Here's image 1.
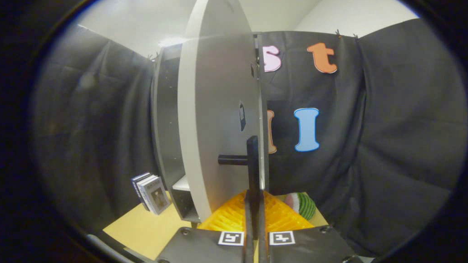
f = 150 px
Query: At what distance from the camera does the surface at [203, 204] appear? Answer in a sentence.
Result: Relative to the camera, the surface at [203, 204] sits at a depth of 10.2 centimeters.
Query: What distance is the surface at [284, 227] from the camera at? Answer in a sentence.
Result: The surface at [284, 227] has a depth from the camera of 7.1 centimeters.
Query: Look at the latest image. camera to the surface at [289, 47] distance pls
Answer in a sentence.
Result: In camera coordinates, the surface at [289, 47] has a depth of 67.7 centimeters.
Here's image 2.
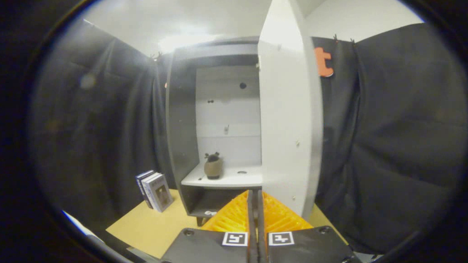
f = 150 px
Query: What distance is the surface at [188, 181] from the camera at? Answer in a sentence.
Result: From where the picture was taken, the surface at [188, 181] is about 40.8 centimeters away.
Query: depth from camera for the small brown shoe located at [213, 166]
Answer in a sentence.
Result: By my estimate, the small brown shoe located at [213, 166] is 43.0 centimeters from the camera.
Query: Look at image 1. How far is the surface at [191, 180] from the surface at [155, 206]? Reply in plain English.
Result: Straight-line distance, the surface at [191, 180] to the surface at [155, 206]: 49.1 centimeters.
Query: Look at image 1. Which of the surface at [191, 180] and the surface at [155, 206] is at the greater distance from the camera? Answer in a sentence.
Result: Between the surface at [191, 180] and the surface at [155, 206], the one lying at greater depth is the surface at [155, 206].
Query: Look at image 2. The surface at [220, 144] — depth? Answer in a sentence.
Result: The camera sees the surface at [220, 144] at a depth of 59.5 centimeters.
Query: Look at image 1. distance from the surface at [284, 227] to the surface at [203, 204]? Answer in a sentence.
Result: The 3D distance between the surface at [284, 227] and the surface at [203, 204] comes to 6.3 centimeters.
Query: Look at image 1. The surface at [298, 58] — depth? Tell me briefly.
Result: The surface at [298, 58] is at a depth of 67.5 centimeters.
